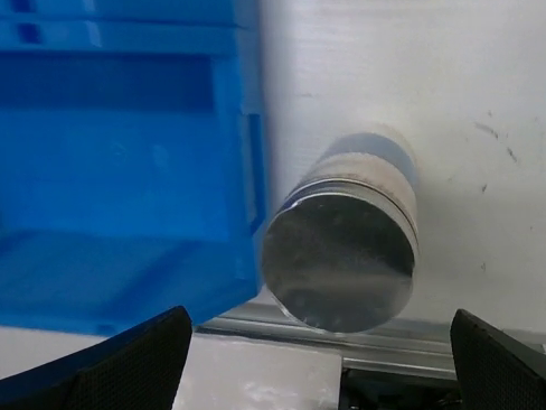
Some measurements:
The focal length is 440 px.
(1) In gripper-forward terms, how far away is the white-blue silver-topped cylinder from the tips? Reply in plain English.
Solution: The white-blue silver-topped cylinder: 1.7 centimetres.
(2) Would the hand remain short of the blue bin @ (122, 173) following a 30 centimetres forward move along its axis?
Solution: Nope.
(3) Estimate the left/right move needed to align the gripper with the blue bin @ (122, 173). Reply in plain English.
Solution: 14.9 centimetres left.
